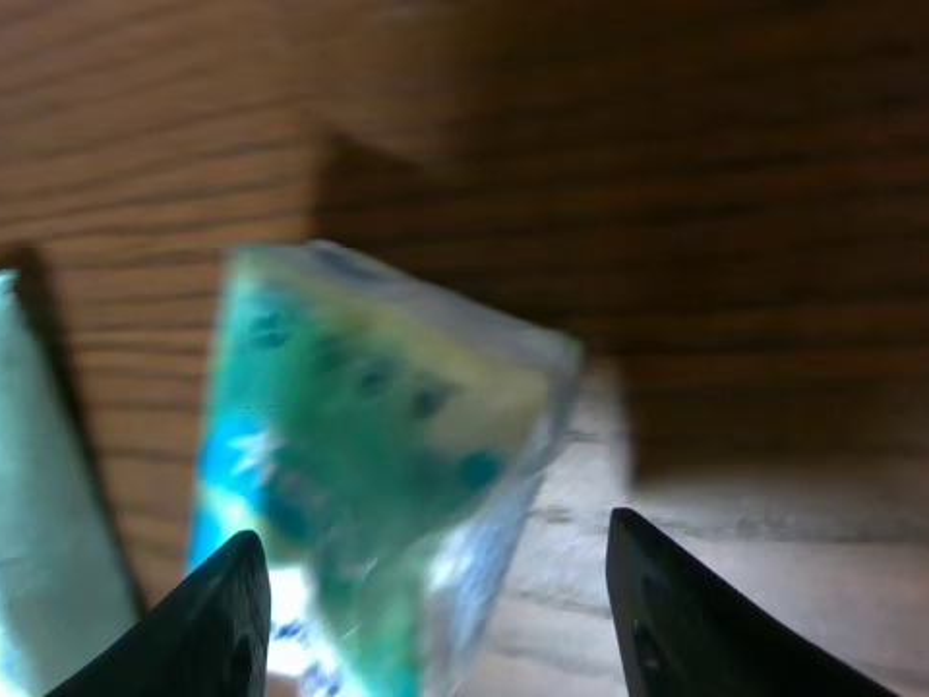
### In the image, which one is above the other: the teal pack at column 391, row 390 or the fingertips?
the teal pack at column 391, row 390

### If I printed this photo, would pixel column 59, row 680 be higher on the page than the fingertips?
nope

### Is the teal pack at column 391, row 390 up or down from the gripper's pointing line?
up

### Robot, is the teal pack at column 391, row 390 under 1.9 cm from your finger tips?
nope

